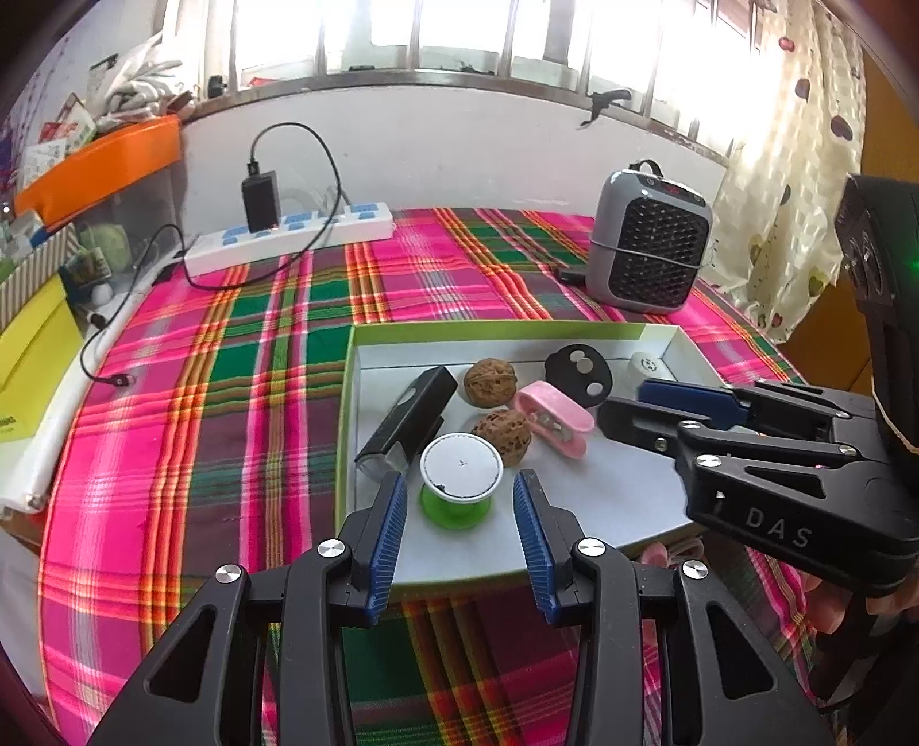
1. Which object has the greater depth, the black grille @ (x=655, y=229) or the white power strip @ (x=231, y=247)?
white power strip
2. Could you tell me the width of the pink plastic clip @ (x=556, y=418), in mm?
26
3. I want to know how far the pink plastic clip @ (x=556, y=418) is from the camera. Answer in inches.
7.0
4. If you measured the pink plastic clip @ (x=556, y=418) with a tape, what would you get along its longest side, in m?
0.047
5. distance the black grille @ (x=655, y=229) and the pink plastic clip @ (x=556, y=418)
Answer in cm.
20.3
